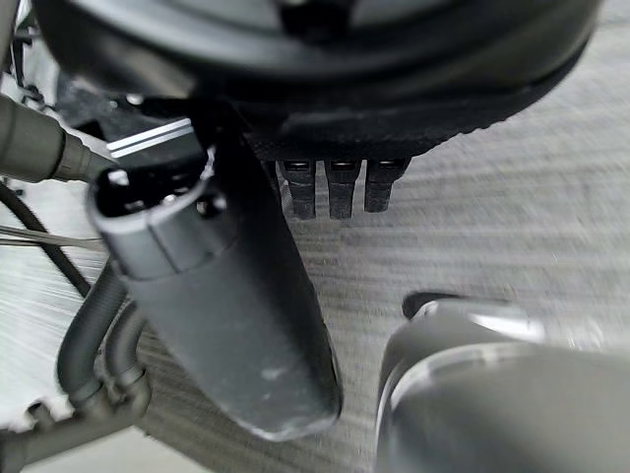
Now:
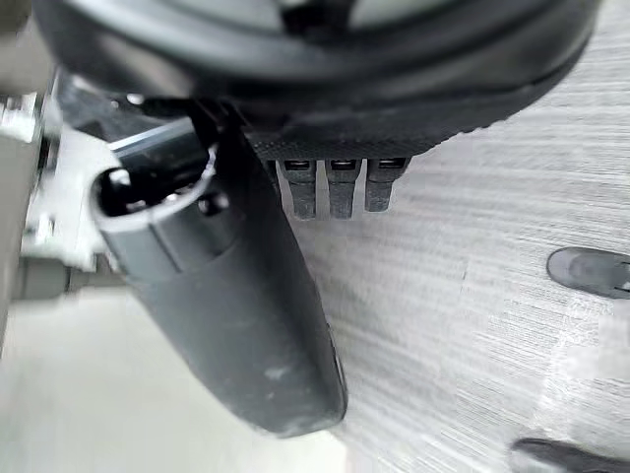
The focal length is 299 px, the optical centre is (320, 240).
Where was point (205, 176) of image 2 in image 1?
on the gripper
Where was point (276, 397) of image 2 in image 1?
on the gripper
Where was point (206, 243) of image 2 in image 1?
on the gripper
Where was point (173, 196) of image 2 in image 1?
on the gripper
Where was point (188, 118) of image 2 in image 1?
on the gripper
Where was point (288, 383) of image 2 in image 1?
on the gripper
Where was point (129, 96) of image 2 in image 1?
on the gripper
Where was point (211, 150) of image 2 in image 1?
on the gripper
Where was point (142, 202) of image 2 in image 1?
on the gripper
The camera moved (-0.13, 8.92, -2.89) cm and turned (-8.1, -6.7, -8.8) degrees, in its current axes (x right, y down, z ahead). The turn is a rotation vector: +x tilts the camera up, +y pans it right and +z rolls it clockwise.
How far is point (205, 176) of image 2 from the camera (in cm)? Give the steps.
Same point in image 1: it moves with the camera, so can't triangulate
Depth by eye ~ 4.8 cm
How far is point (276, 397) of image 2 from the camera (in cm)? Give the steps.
Same point in image 1: it moves with the camera, so can't triangulate
Depth by eye ~ 7.0 cm
